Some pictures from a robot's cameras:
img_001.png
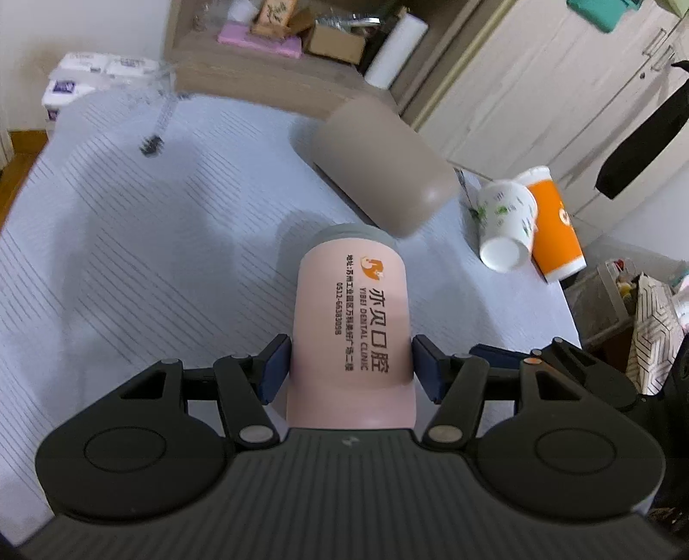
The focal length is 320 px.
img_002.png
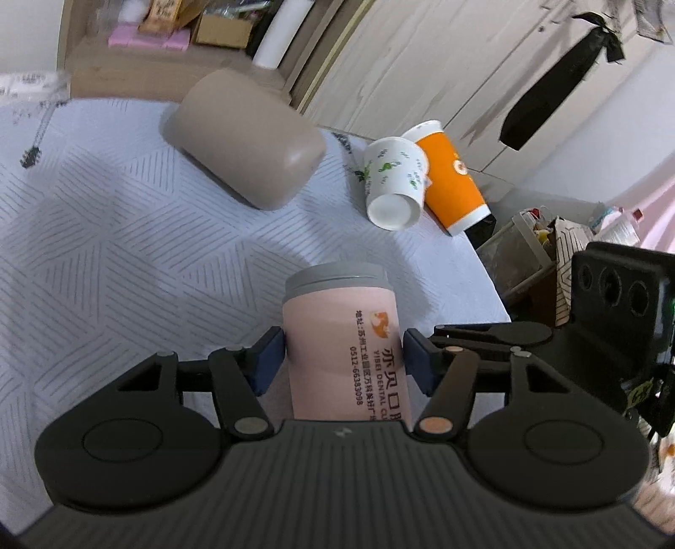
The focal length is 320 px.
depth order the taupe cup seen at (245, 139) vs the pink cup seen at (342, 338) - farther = The taupe cup
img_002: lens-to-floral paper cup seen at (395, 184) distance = 281 mm
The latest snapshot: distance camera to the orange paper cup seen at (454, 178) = 350 mm
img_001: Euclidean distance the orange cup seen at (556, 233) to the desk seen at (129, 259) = 421 mm
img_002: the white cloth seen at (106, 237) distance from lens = 162 mm
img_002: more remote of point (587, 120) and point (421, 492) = Point (587, 120)
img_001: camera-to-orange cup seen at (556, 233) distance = 330 mm
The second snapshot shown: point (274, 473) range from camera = 44 mm
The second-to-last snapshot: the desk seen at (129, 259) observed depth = 163 mm
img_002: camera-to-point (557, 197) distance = 1114 mm
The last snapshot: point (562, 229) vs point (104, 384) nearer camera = Point (104, 384)
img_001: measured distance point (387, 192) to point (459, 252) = 116 mm
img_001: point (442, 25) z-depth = 464 mm
